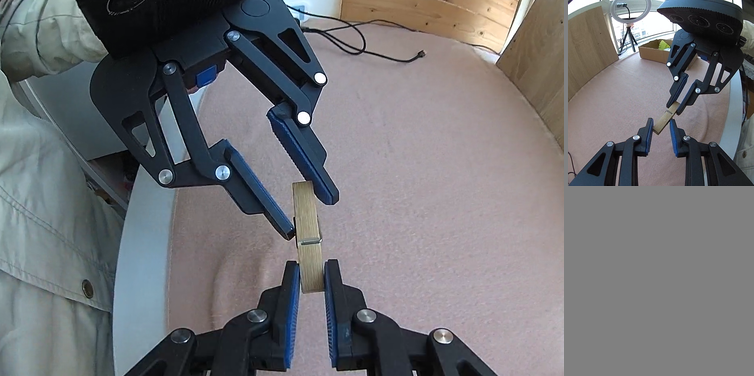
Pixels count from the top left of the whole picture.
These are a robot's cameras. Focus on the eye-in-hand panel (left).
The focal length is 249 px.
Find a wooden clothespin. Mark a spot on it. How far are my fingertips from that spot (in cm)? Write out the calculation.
Where the fingertips would meet: at (312, 271), depth ≈ 12.9 cm
Wooden clothespin: at (307, 217), depth ≈ 12.5 cm
Forward = object depth - fingertip depth = 12.5 - 12.9 = -0.4 cm
Right of the fingertips ≈ -0.3 cm
Down from the fingertips ≈ -2.9 cm
Distance = √(forward² + right² + down²) = √((-0.4)² + (-0.3)² + (-2.9)²) = 2.9 cm
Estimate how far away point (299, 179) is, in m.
0.203
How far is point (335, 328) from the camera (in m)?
0.071
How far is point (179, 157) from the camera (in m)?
0.215
